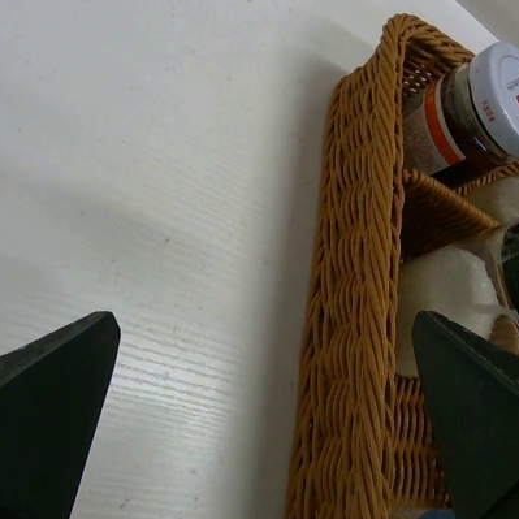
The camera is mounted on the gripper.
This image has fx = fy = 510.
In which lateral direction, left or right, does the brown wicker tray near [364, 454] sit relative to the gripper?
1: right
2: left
1
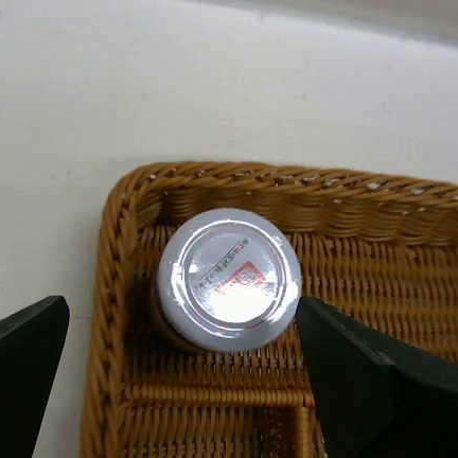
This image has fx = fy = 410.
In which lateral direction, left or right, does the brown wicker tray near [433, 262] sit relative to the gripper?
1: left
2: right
2
